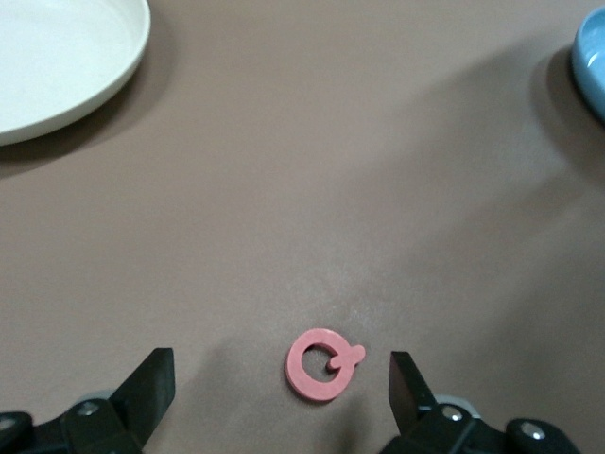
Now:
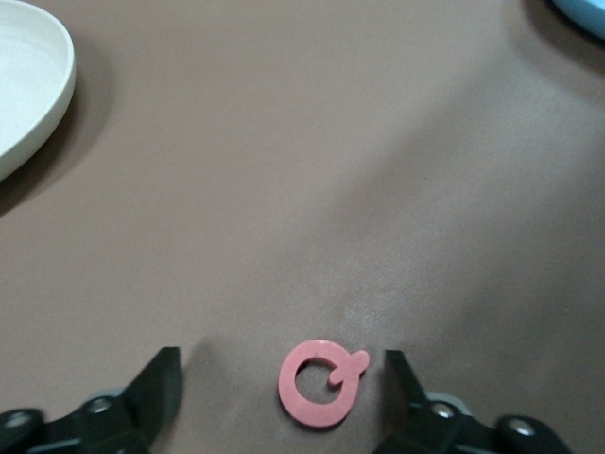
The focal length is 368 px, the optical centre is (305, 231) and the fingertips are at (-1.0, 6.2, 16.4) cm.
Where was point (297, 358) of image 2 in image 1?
[306, 340]
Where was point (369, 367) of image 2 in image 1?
[364, 360]
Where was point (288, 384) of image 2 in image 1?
[296, 360]
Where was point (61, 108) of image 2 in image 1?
[125, 77]
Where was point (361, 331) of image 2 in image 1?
[361, 329]
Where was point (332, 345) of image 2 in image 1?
[336, 336]
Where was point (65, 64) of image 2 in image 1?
[140, 35]
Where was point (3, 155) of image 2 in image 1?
[64, 112]
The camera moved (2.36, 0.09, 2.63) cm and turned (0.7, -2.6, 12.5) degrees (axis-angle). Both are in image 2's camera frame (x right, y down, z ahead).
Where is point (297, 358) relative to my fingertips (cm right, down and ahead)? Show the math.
Same point in image 1: (306, 340)
Lens distortion: small
Without the rotation = (306, 340) rotated by (-0.7, 2.6, -12.5) degrees = (347, 341)
Disparity in x = 347 − 297 = 50 px
Pixels from centre = 347 − 305 = 42 px
Depth = (focal length × move right − pixels from centre × move ahead) ÷ disparity = (368 × 2.36 − 42 × 2.63) ÷ 50 = (868.48 − 110.46) ÷ 50 = 758.02 ÷ 50 = 15.2 cm
Right of the camera = (x − centre x) × depth ÷ focal length = (297 − 305) × 15.2 ÷ 368 = -0.3 cm
Down from the camera = (y − centre y) × depth ÷ focal length = (358 − 231) × 15.2 ÷ 368 = 5.2 cm
Offset = (right, down, depth) − fingertips = (-0.3, 5.2, 15.2) − (-1.0, 6.2, 16.4) = (0.7, -1.0, -1.2) cm
Is that point where the fingertips would close? maybe
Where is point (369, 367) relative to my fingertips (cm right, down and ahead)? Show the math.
Same point in image 1: (364, 360)
Lens distortion: small
Without the rotation = (364, 360) rotated by (-0.7, 2.6, -12.5) degrees = (409, 348)
Disparity in x = 409 − 369 = 40 px
Pixels from centre = 409 − 305 = 104 px
Depth = (focal length × move right − pixels from centre × move ahead) ÷ disparity = (368 × 2.36 − 104 × 2.63) ÷ 40 = (868.48 − 273.52) ÷ 40 = 594.96 ÷ 40 = 14.9 cm
Right of the camera = (x − centre x) × depth ÷ focal length = (369 − 305) × 14.9 ÷ 368 = 2.6 cm
Down from the camera = (y − centre y) × depth ÷ focal length = (367 − 231) × 14.9 ÷ 368 = 5.5 cm
Offset = (right, down, depth) − fingertips = (2.6, 5.5, 14.9) − (-1.0, 6.2, 16.4) = (3.6, -0.7, -1.5) cm
Is that point where the fingertips would close? maybe
